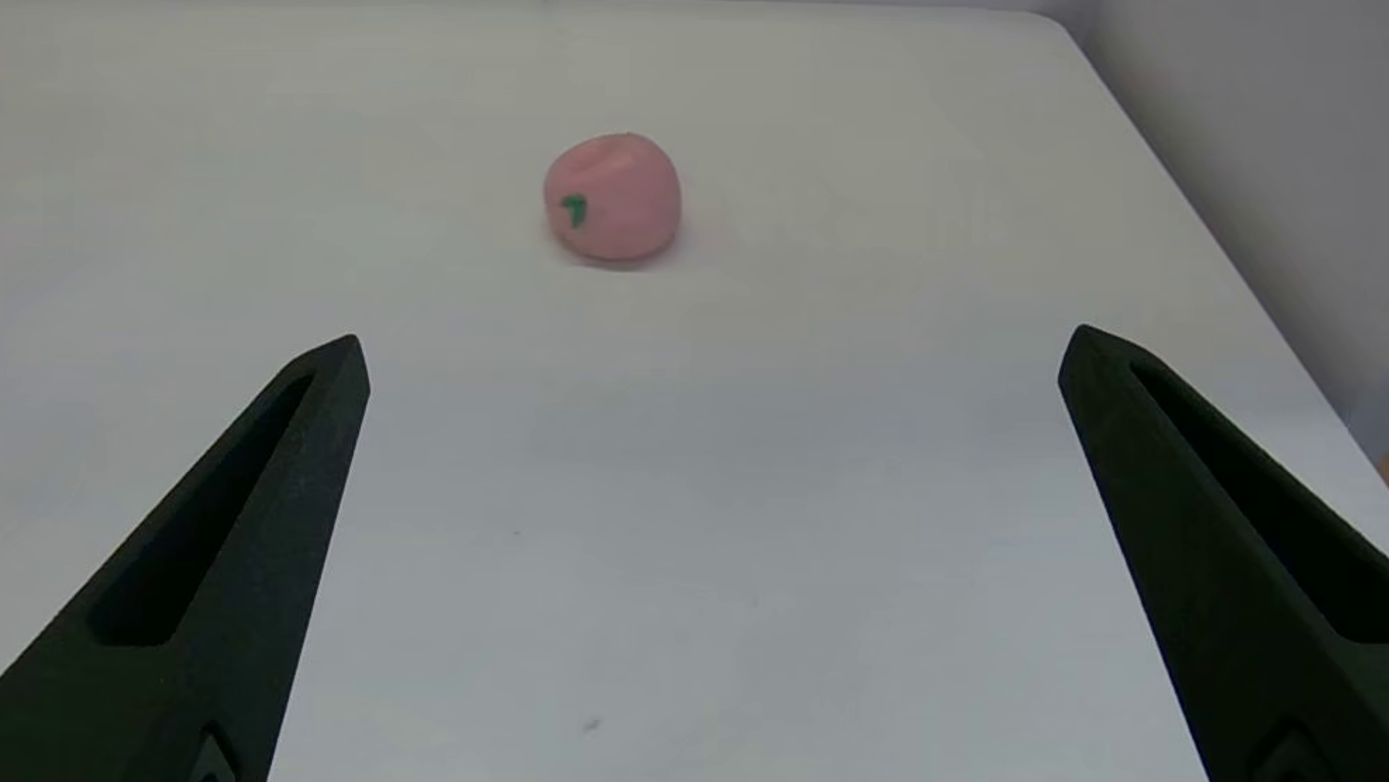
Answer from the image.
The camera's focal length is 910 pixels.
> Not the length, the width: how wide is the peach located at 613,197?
6 centimeters
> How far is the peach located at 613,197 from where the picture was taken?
41 centimeters
